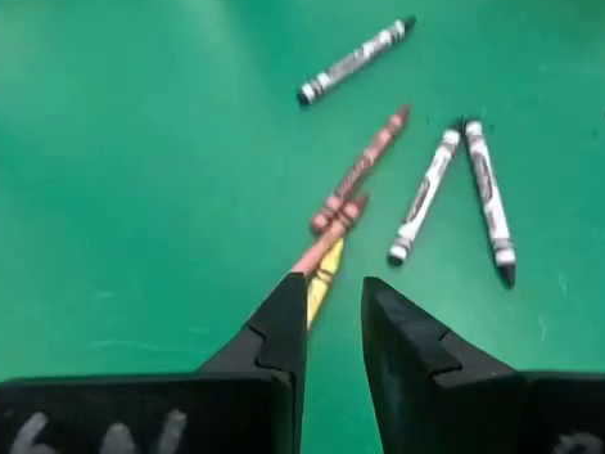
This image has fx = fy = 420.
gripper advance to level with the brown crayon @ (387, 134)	14 cm
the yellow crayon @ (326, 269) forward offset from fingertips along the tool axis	9 cm
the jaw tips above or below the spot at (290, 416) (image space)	above
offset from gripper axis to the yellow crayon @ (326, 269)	1 cm to the right and 4 cm down
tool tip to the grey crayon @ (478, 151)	15 cm
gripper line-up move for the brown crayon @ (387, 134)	4 cm to the right and 2 cm up
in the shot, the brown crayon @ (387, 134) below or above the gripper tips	above
